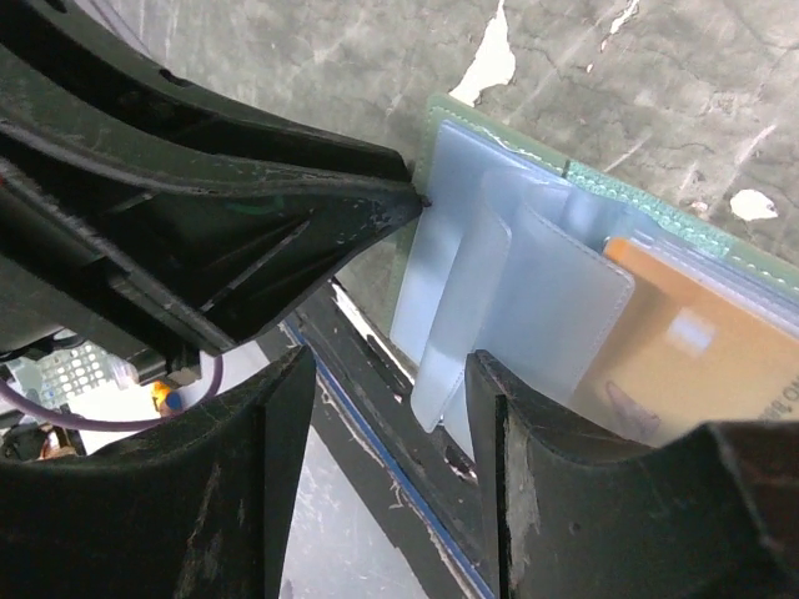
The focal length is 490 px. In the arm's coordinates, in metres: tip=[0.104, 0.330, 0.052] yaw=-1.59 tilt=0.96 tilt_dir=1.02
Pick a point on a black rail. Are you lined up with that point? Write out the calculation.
Black rail: pixel (387, 487)
Going straight down, the gripper lands at: (460, 325)
Gap right in the picture ≈ -0.053 m
Gap up in the picture ≈ -0.124 m
Picture right, in the arm's axes = (cos(yaw), sin(yaw)) = (cos(-1.59), sin(-1.59)) = (-0.019, -1.000)
Picture up, in the arm's axes = (-sin(yaw), cos(yaw)) = (1.000, -0.019)
Move = gap right × picture right + gap up × picture up = -0.053 × (-0.019, -1.000) + (-0.124) × (1.000, -0.019) = (-0.123, 0.055) m
Goal = tip + move = (0.104, 0.330) + (-0.123, 0.055) = (-0.019, 0.385) m
Length of the move = √((-0.123)² + 0.055²) = 0.135 m
Lined up (within 0.02 m)? 0.135 ≥ 0.02, so no
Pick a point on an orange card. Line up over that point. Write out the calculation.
Orange card: pixel (712, 362)
Going straight down, the gripper lands at: (460, 325)
Gap right in the picture ≈ 0.072 m
Gap up in the picture ≈ 0.018 m (measured in the arm's xy plane; from this camera angle, the point appears below the landing spot)
Picture right, in the arm's axes = (cos(yaw), sin(yaw)) = (cos(-1.59), sin(-1.59)) = (-0.019, -1.000)
Picture up, in the arm's axes = (-sin(yaw), cos(yaw)) = (1.000, -0.019)
Move = gap right × picture right + gap up × picture up = 0.072 × (-0.019, -1.000) + 0.018 × (1.000, -0.019) = (0.017, -0.072) m
Goal = tip + move = (0.104, 0.330) + (0.017, -0.072) = (0.121, 0.258) m
Length of the move = √(0.017² + (-0.072)²) = 0.074 m
Lined up before moving (within 0.02 m)? 0.074 ≥ 0.02, so no
